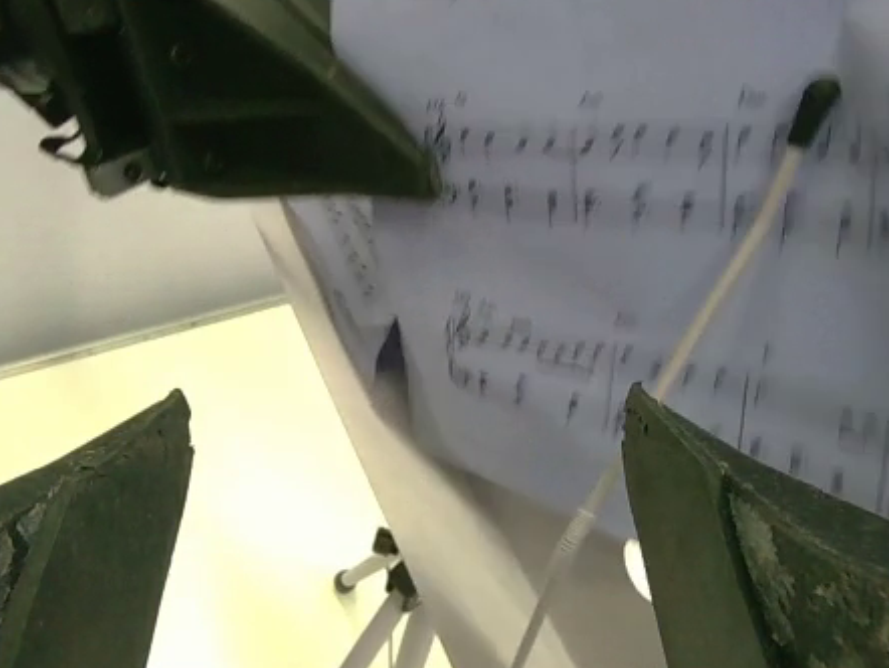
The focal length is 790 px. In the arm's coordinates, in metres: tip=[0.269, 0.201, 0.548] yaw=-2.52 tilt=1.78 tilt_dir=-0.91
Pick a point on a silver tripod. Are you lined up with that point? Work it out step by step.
Silver tripod: at (367, 650)
Spot straight below the gripper: below the image
Error right in the image ≈ 0.027 m
Error up in the image ≈ 0.123 m
Image right, in the arm's axes = (cos(yaw), sin(yaw)) = (cos(-2.52), sin(-2.52)) = (-0.813, -0.582)
Image up, in the arm's axes = (-sin(yaw), cos(yaw)) = (0.582, -0.813)
Move = error right * image right + error up * image up = 0.027 * (-0.813, -0.582) + 0.123 * (0.582, -0.813) = (0.050, -0.116) m
New position = tip + move = (0.269, 0.201) + (0.050, -0.116) = (0.319, 0.085) m
Distance to move = sqrt(0.050^2 + (-0.116)^2) = 0.126 m
Lined up (within 0.02 m)? 0.126 >= 0.02, so no
